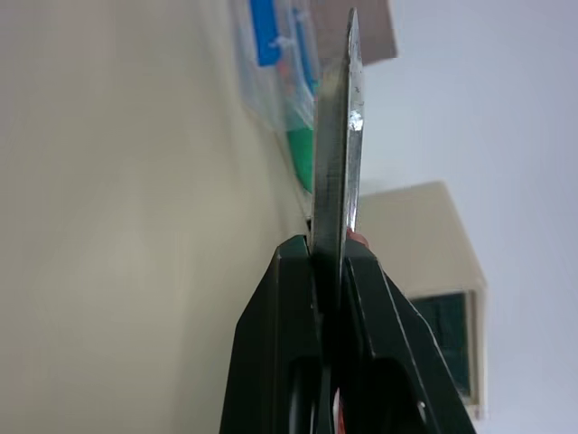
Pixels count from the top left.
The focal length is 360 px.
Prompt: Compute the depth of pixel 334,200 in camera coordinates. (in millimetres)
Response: around 68 mm

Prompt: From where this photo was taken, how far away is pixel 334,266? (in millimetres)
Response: around 69 mm

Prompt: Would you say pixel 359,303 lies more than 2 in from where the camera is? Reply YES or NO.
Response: YES

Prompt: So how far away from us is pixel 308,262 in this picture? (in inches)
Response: around 2.8 in

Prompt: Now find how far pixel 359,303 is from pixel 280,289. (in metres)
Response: around 0.015 m

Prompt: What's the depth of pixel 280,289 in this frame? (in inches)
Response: around 2.6 in

